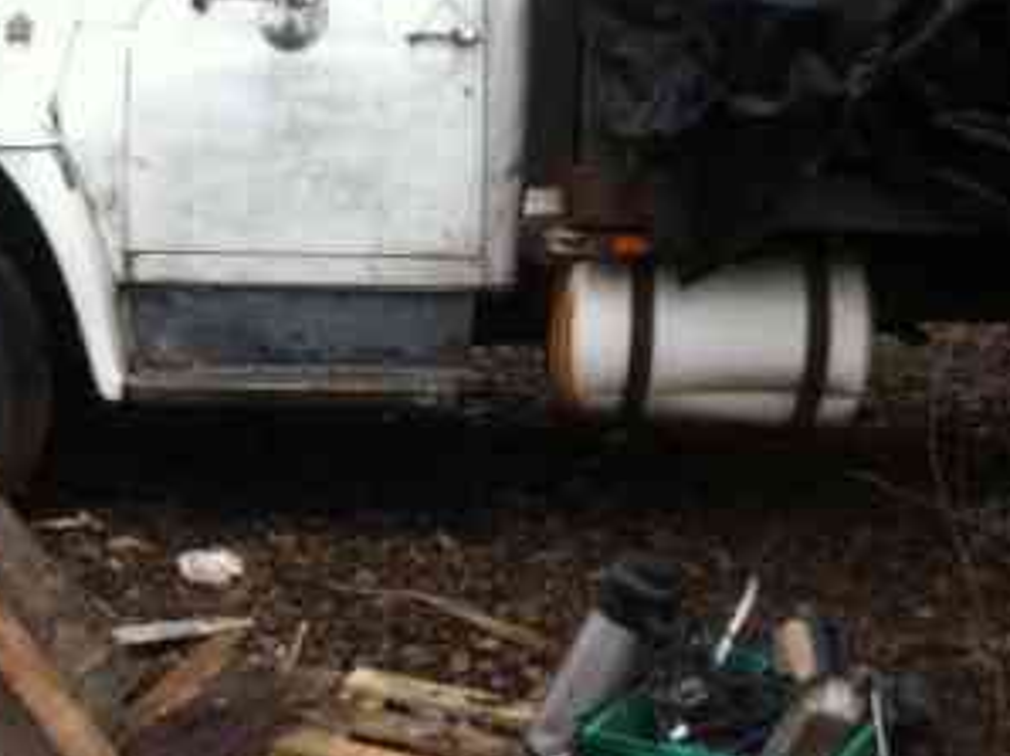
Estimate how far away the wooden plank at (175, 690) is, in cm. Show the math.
Edge pixels: (129, 733), (237, 634)
Actual size ≈ 32.7 cm
Apparent size = √((237 - 129)² + (733 - 634)²) = 147 px
Focal length ≈ 2170 px
Distance from the camera = focal length · actual size / apparent size = 2170 · 32.7 / 147 = 482.7 cm
